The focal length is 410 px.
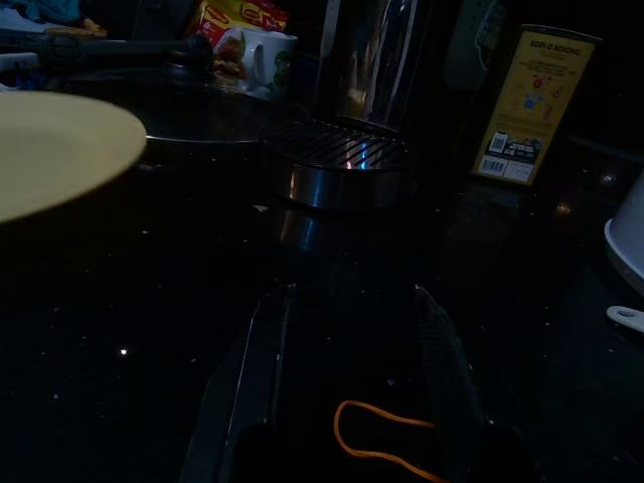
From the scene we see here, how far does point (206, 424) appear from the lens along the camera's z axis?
0.065 metres

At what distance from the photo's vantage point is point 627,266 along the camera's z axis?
281 millimetres

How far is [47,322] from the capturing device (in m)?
0.168

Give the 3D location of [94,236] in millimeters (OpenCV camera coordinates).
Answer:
(-127, 1, 223)

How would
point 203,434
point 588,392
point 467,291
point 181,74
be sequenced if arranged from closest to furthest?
point 203,434 < point 588,392 < point 467,291 < point 181,74

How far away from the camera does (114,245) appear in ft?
0.724

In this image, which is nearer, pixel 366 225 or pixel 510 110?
pixel 366 225

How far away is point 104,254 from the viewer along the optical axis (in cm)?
21.2

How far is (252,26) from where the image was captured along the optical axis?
0.607 m

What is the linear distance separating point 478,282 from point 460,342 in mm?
182

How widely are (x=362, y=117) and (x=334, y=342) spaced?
0.239m

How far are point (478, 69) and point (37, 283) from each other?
1.170ft

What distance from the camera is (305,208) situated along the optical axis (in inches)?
11.80

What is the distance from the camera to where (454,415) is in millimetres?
77

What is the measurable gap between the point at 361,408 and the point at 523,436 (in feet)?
0.326

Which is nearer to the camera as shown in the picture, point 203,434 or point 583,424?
point 203,434

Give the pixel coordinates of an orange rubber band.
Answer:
(387, 439)

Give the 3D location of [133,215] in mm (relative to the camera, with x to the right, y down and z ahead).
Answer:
(-118, -11, 249)
